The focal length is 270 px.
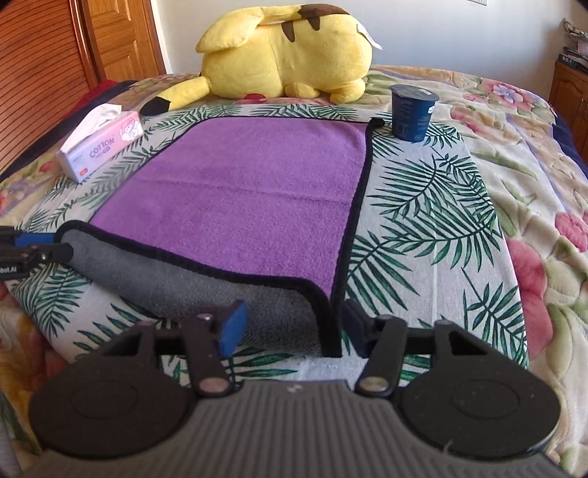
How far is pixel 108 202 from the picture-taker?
272 mm

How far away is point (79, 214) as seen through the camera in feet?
0.873

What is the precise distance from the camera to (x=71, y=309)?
0.571 feet

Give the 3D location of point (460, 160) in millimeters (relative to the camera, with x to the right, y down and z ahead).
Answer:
(214, -104, 295)

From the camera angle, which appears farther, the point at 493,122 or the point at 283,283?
the point at 493,122

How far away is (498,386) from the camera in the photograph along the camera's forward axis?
0.045 metres

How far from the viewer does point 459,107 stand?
457 mm

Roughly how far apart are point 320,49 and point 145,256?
1.576ft

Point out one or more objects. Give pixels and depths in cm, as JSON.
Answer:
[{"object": "dark cup", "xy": [412, 112], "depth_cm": 29.4}]

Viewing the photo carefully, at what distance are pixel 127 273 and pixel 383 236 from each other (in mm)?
209

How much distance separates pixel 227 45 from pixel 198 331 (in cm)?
56.0

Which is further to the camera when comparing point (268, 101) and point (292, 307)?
point (268, 101)

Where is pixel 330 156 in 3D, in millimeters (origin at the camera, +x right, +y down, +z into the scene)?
(40, -95, 294)

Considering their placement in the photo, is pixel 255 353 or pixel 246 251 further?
pixel 246 251

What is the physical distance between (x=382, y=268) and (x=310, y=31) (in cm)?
49.2

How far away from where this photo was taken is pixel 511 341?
0.139m

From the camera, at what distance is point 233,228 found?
0.745ft

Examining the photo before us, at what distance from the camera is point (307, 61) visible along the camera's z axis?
0.454 metres
